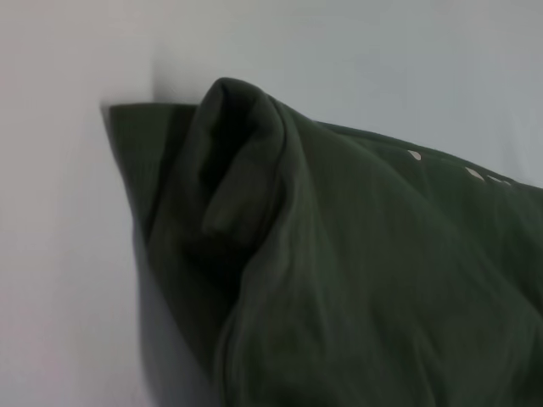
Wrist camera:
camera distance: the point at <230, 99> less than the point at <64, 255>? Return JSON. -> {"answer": false}
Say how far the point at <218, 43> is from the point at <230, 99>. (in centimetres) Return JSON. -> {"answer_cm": 4.8}
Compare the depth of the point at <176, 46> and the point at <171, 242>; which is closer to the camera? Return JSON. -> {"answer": "point at <171, 242>"}
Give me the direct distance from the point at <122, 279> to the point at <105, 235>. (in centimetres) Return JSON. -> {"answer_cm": 1.5}
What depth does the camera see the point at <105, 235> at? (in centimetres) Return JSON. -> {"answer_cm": 15.8}
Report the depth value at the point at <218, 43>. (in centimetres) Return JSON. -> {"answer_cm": 21.3}
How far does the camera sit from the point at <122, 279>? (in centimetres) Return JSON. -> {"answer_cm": 16.0}
